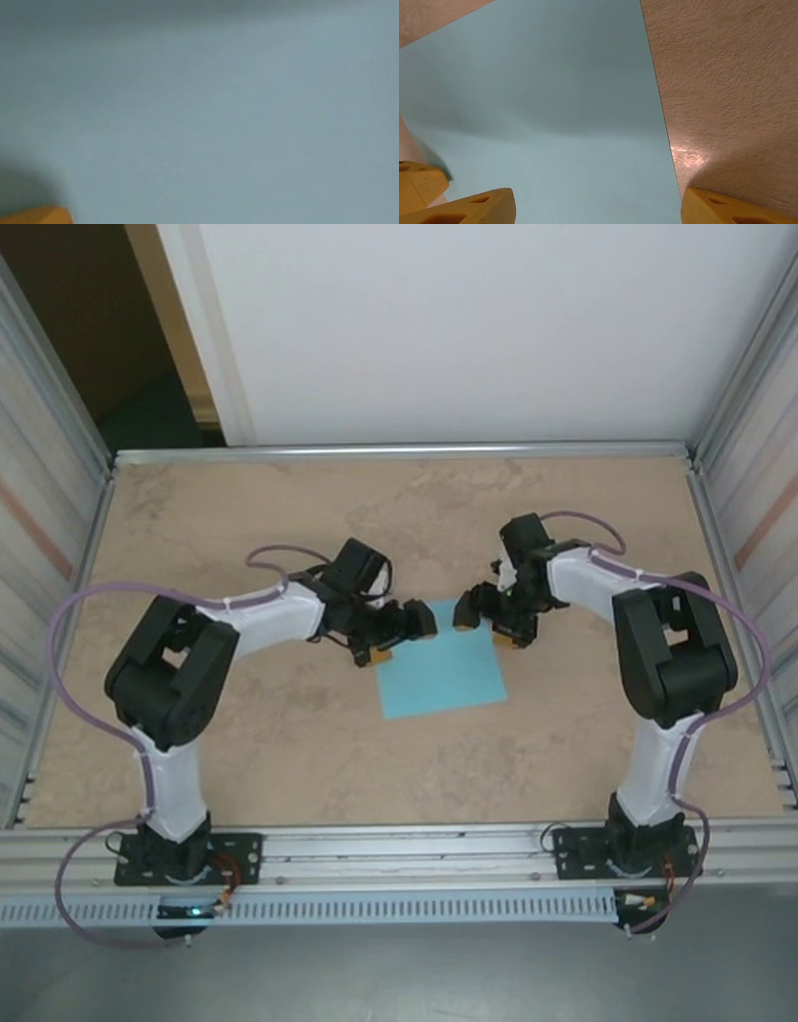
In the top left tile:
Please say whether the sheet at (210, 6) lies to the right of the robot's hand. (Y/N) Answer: N.
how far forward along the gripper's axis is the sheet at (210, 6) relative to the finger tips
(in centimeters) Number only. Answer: 2.7
